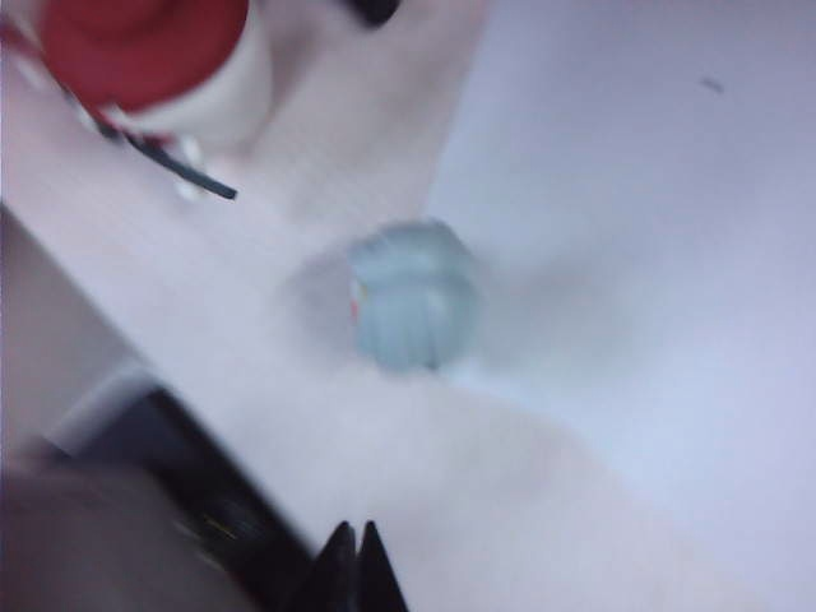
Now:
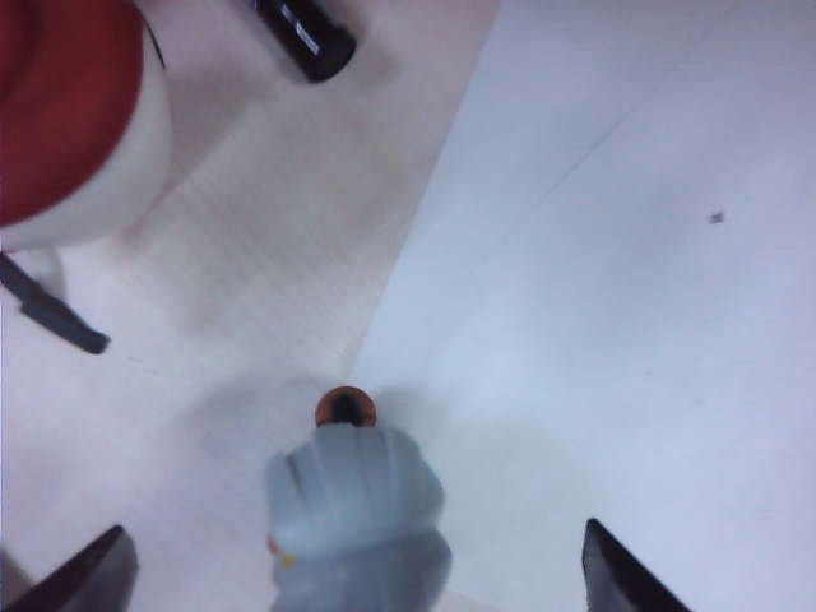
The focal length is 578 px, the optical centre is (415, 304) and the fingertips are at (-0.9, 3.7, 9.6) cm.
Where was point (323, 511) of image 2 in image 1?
[387, 258]
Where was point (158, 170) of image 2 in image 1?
[263, 89]
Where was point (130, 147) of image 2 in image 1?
[241, 57]
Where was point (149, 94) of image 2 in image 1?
[252, 23]
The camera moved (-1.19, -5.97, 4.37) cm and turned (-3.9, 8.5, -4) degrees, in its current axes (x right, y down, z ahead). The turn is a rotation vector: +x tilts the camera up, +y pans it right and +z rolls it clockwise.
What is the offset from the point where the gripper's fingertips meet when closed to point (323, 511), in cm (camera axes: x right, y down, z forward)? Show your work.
In image 1: (387, 258)
Lens distortion: small
Without the rotation = (387, 258) rotated by (3.9, -8.5, 4) degrees = (304, 212)
Disparity in y = 212 - 511 = -299 px
Pixels from centre = 212 - 304 = -92 px
Depth = (focal length × move down - pixels from centre × move ahead) / disparity = (578 × (-5.97) - (-92) × 4.37) / (-299) = (-3450.66 - (-402.04)) / (-299) = -3048.62 / (-299) = 10.2 cm
Right of the camera = (x - centre x) × depth / focal length = (323 - 415) × 10.2 / 578 = -1.6 cm
Down from the camera = (y - centre y) × depth / focal length = (511 - 304) × 10.2 / 578 = 3.7 cm
Offset = (right, down, depth) - fingertips = (-1.6, 3.7, 10.2) - (-0.9, 3.7, 9.6) = (-0.7, 0.0, 0.6) cm
Between the fingers? maybe
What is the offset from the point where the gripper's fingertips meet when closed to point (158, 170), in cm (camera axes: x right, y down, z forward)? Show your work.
In image 1: (263, 89)
Lens distortion: small
Without the rotation = (263, 89) rotated by (3.9, -8.5, 4) degrees = (179, 16)
Disparity in y = 16 - 170 = -154 px
Pixels from centre = 16 - 304 = -288 px
Depth = (focal length × move down - pixels from centre × move ahead) / disparity = (578 × (-5.97) - (-288) × 4.37) / (-154) = (-3450.66 - (-1258.56)) / (-154) = -2192.1 / (-154) = 14.2 cm
Right of the camera = (x - centre x) × depth / focal length = (158 - 415) × 14.2 / 578 = -6.3 cm
Down from the camera = (y - centre y) × depth / focal length = (170 - 304) × 14.2 / 578 = -3.3 cm
Offset = (right, down, depth) - fingertips = (-6.3, -3.3, 14.2) - (-0.9, 3.7, 9.6) = (-5.4, -7.0, 4.6) cm
Between the fingers? no
